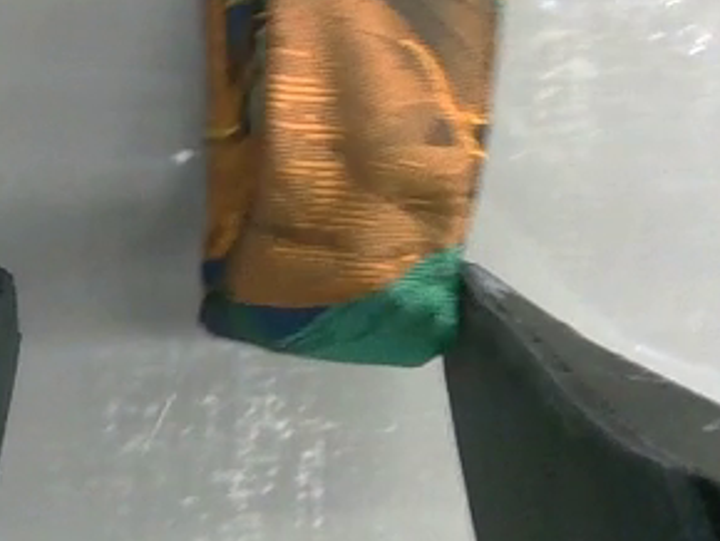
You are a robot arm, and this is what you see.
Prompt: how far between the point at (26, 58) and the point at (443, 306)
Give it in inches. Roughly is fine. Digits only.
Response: 3

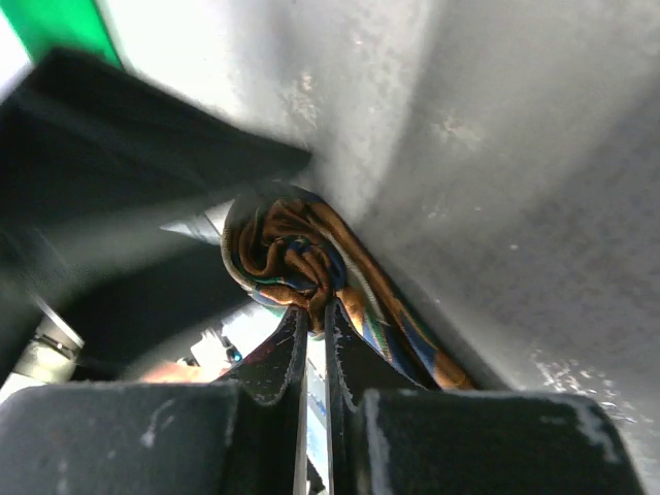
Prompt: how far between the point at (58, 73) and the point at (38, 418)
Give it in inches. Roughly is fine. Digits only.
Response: 4

